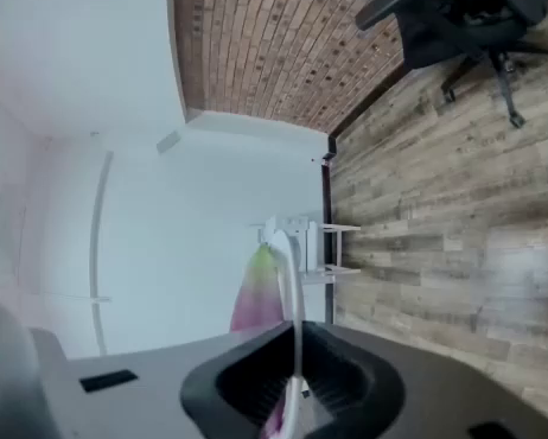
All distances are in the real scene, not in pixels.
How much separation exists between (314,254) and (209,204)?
922mm

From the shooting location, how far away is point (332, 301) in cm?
157.2

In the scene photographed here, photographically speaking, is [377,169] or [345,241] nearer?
[377,169]

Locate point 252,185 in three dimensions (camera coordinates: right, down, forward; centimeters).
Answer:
(-19.4, -29.6, 156.8)

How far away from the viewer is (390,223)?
3.338 feet

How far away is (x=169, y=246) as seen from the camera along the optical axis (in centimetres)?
131.5

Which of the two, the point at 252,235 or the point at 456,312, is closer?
the point at 456,312

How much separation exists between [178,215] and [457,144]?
186.8 centimetres

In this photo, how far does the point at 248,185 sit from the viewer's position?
5.118 ft

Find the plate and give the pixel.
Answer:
[290, 280]

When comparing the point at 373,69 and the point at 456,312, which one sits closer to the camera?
the point at 456,312

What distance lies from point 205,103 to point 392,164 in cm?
152.5

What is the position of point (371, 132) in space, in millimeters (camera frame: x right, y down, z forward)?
(753, -706, 1215)

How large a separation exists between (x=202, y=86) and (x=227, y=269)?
142.4 cm

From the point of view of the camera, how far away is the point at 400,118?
93.7 cm

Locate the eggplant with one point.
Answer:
(252, 288)

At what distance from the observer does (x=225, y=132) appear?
1455 millimetres

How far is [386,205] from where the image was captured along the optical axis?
106.6 cm

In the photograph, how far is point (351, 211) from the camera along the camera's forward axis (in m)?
1.433
